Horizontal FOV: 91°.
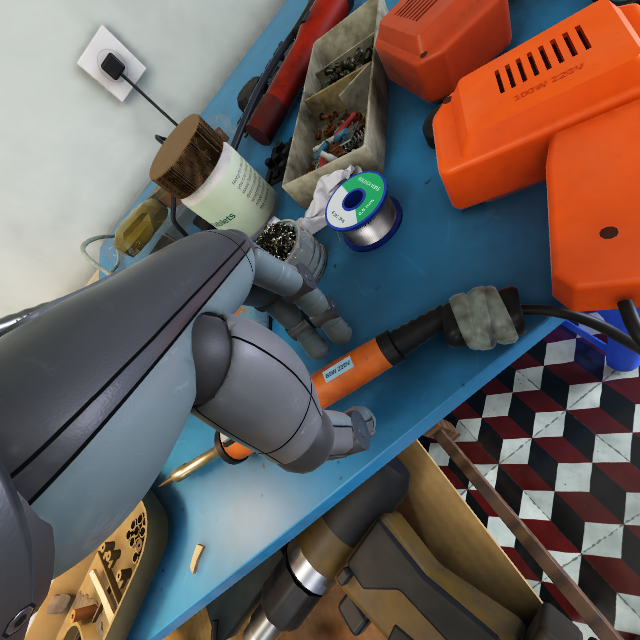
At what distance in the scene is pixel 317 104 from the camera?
0.36 m

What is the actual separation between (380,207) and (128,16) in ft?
2.39

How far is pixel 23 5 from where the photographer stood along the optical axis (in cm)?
52.6

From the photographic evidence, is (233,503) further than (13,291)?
No

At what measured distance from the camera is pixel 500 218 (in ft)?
0.67

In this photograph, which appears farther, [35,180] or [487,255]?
[35,180]

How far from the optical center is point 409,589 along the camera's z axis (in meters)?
0.20

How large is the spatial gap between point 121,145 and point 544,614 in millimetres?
947

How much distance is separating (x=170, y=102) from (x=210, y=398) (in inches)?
32.98

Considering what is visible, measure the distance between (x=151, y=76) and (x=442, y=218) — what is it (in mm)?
747

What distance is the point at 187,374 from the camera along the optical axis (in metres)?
0.08

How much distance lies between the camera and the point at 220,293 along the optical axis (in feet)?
0.33

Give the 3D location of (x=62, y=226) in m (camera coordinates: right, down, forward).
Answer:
(-0.606, -0.220, 0.734)

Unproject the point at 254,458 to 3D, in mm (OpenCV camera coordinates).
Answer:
(-52, 109, 246)

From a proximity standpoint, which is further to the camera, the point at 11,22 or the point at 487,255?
the point at 11,22

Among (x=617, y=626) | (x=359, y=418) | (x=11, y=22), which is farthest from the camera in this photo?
(x=617, y=626)

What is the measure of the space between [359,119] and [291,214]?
116 mm

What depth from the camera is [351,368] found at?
0.20m

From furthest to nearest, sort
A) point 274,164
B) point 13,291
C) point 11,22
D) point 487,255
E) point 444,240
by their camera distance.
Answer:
point 13,291, point 11,22, point 274,164, point 444,240, point 487,255

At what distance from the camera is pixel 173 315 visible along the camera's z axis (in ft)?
0.26

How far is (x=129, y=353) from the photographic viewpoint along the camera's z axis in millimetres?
65

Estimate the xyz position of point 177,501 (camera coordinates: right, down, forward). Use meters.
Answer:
(-0.127, 0.162, 0.278)

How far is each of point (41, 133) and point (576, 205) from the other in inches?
35.11
